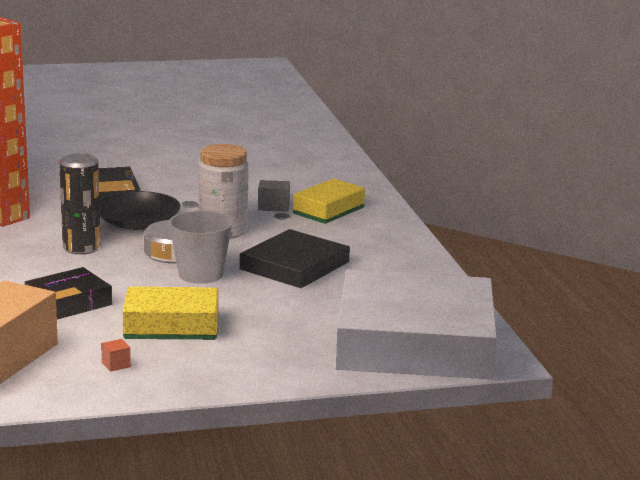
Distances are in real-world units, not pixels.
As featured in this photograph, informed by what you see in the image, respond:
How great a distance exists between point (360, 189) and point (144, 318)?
54.9 cm

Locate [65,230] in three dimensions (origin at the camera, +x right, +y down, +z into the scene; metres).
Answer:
(-0.354, -0.013, 1.945)

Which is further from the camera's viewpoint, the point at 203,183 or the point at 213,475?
the point at 213,475

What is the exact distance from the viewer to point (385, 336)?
1.634 metres

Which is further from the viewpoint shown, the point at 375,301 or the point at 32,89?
the point at 32,89

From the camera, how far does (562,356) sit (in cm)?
352.7

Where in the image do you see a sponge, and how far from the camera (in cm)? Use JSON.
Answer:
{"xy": [171, 313], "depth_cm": 170.3}

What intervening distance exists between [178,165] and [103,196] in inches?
8.44

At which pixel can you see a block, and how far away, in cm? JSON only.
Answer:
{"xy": [116, 355], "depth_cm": 162.9}

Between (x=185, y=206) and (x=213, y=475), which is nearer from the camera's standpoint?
(x=185, y=206)

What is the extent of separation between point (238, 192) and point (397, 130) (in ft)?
7.713

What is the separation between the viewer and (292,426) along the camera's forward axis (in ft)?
10.350

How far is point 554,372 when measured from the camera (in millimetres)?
3444

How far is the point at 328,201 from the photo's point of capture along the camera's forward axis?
82.30 inches

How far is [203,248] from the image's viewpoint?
6.061 ft

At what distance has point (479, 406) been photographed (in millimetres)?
3270

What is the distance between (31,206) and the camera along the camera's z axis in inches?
83.60

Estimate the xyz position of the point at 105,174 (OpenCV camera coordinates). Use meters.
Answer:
(-0.338, -0.103, 2.206)

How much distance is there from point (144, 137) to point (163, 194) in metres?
0.364
